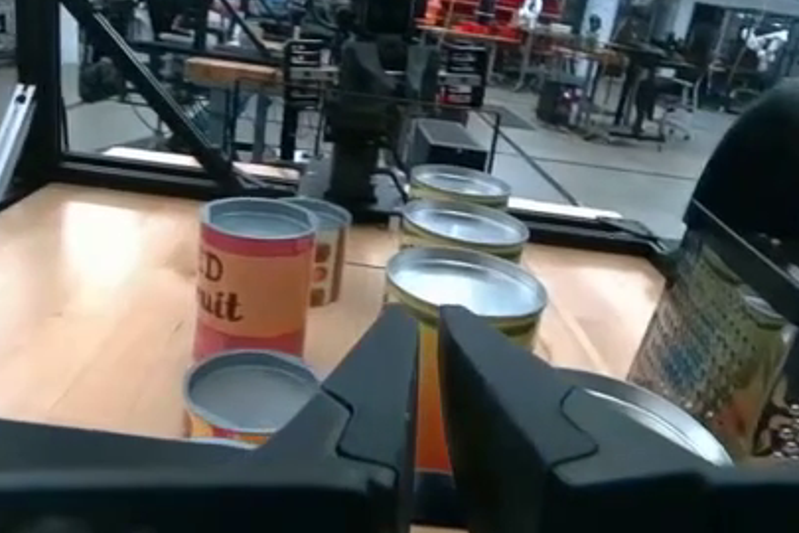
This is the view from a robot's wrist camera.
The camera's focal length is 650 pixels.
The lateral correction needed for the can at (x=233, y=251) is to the left.
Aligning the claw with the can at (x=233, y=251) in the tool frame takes 79 millimeters to the left and 64 millimeters down.
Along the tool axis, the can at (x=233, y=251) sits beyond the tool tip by 195 millimeters.
